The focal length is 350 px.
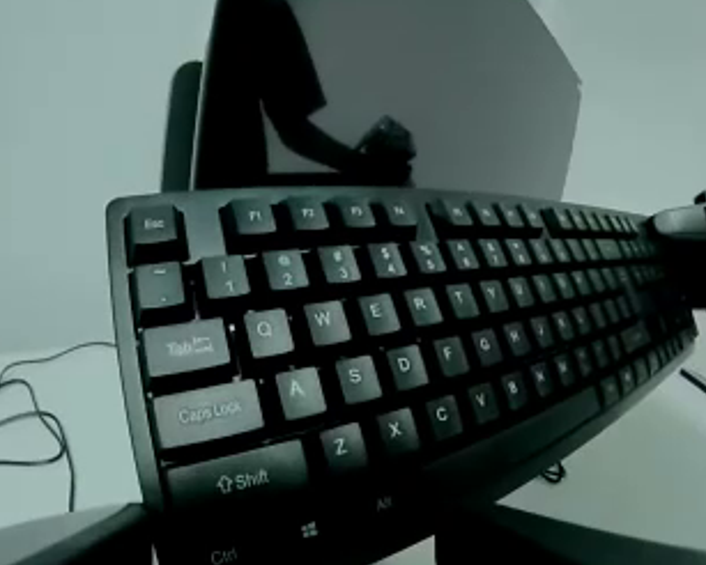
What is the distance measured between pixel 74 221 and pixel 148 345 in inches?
11.07

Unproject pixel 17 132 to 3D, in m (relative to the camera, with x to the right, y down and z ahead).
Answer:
(-0.291, -0.150, 0.219)

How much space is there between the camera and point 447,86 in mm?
316

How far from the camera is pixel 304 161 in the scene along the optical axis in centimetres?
23.9

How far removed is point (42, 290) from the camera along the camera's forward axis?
0.256m

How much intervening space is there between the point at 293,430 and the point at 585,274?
0.491 feet

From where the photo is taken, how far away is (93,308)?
28.6 cm

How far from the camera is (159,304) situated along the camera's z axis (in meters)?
0.089

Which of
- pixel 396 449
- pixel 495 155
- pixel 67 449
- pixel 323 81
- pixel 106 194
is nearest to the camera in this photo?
pixel 396 449

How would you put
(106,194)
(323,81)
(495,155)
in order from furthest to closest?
(495,155) > (106,194) > (323,81)

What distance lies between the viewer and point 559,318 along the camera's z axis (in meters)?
0.140

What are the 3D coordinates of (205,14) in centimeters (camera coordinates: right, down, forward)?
(-13.0, -26.7, 28.2)

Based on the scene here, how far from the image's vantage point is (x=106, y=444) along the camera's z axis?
0.165 metres

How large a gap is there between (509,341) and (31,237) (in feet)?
1.250

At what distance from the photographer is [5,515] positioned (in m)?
0.095

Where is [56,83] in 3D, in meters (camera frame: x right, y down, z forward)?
(-0.256, -0.194, 0.230)

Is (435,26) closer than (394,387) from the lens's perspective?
No

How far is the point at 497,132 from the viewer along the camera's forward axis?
1.308ft

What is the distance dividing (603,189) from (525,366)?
2.149 ft

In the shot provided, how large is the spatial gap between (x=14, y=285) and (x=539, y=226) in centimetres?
41.2

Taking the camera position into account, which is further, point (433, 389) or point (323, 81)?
point (323, 81)

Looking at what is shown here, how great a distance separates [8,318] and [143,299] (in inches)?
12.04
